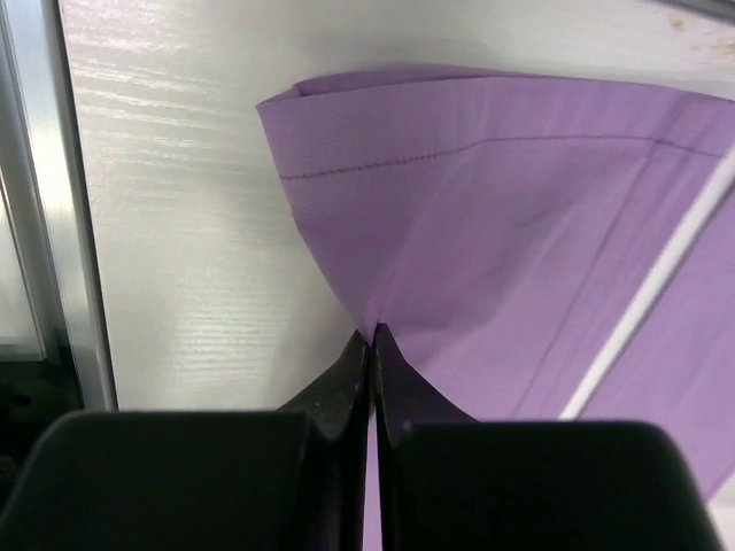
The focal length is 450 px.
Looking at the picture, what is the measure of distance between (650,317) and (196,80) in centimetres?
23.8

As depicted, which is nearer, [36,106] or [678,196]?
[36,106]

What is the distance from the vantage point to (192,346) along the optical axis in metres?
0.180

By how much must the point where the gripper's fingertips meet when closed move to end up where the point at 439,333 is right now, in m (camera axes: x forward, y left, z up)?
(0.052, -0.031, -0.006)

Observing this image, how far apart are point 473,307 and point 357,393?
0.119 meters

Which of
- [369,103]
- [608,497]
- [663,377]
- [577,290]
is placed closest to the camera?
[608,497]

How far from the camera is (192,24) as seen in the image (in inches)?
4.81

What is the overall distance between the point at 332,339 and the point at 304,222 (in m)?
0.058

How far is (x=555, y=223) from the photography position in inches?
7.29

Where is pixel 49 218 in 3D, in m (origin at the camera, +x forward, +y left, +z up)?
(0.141, 0.102, 0.019)

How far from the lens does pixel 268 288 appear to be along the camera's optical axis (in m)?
0.174

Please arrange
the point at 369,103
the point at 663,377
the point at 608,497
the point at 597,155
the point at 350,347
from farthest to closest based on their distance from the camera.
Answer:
the point at 663,377 → the point at 597,155 → the point at 369,103 → the point at 350,347 → the point at 608,497

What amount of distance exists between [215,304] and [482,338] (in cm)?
12.0

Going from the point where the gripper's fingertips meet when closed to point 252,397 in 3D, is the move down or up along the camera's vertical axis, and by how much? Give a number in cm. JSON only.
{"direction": "down", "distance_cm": 3.6}

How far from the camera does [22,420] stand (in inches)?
6.73

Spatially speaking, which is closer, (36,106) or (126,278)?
(36,106)

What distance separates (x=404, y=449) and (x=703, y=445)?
404 millimetres

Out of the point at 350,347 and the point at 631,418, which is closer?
the point at 350,347

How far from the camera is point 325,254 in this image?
0.170 metres

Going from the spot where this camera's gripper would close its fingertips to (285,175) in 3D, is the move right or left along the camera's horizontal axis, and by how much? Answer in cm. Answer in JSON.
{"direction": "left", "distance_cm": 2.8}

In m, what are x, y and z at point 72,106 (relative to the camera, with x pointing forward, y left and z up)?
(0.126, 0.085, 0.048)

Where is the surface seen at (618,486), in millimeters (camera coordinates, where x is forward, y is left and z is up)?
(30, -17, -14)

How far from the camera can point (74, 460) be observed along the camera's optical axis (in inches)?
1.25

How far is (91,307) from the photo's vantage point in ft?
0.527

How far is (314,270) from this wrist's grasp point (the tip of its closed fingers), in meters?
0.039

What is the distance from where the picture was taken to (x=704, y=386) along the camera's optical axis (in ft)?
0.944

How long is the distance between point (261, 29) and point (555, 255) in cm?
14.4
